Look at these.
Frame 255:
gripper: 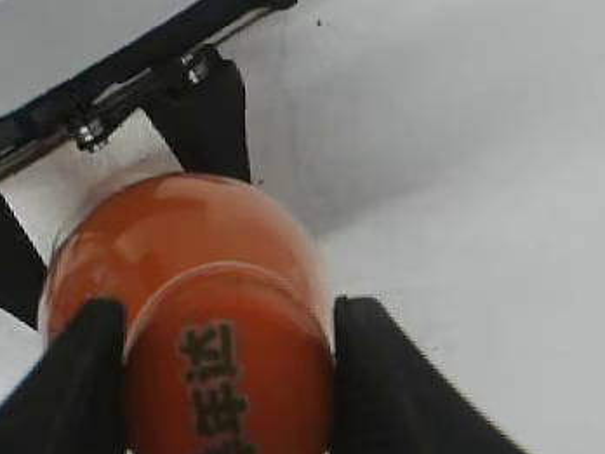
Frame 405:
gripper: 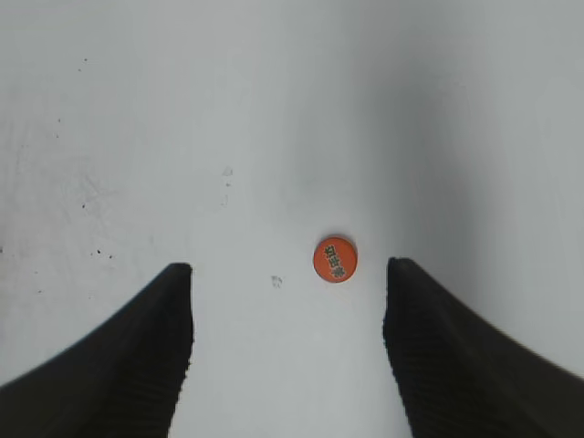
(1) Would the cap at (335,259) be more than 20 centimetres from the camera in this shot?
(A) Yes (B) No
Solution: (A) Yes
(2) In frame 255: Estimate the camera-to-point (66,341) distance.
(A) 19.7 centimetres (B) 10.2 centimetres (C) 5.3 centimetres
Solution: (B) 10.2 centimetres
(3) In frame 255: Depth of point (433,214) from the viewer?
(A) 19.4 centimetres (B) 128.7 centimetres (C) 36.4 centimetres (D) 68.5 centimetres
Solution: (C) 36.4 centimetres
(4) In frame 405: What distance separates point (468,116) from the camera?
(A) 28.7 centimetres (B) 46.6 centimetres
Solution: (A) 28.7 centimetres
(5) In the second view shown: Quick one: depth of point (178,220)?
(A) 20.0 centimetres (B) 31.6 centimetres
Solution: (B) 31.6 centimetres
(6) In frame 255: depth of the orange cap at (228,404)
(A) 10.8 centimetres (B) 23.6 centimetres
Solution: (A) 10.8 centimetres
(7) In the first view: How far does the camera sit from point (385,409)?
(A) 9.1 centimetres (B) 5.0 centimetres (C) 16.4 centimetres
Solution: (A) 9.1 centimetres
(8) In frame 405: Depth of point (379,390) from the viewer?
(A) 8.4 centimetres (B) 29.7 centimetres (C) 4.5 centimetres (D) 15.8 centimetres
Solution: (B) 29.7 centimetres
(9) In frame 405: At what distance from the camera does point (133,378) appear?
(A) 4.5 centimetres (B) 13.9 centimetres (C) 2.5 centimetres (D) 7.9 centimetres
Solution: (D) 7.9 centimetres
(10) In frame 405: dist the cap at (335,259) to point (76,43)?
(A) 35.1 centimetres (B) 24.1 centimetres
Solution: (B) 24.1 centimetres
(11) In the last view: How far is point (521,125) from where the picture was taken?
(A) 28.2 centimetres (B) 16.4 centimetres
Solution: (A) 28.2 centimetres
